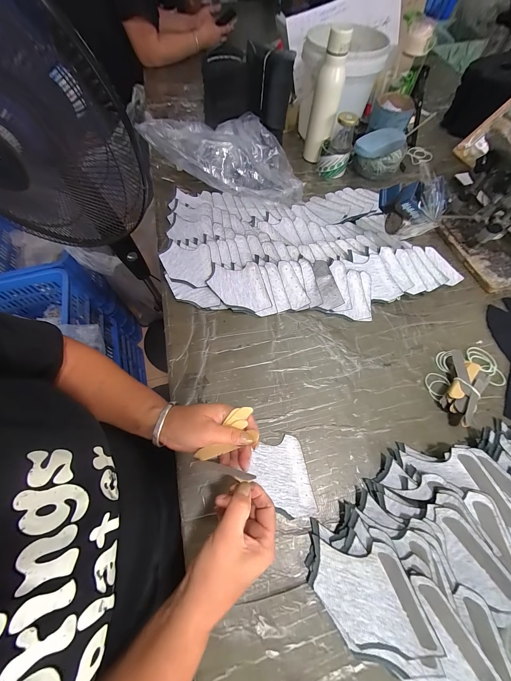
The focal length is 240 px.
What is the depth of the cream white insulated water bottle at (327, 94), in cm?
60.5
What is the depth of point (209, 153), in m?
0.502
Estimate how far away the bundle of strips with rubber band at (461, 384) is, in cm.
40.5
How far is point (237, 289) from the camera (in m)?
0.479
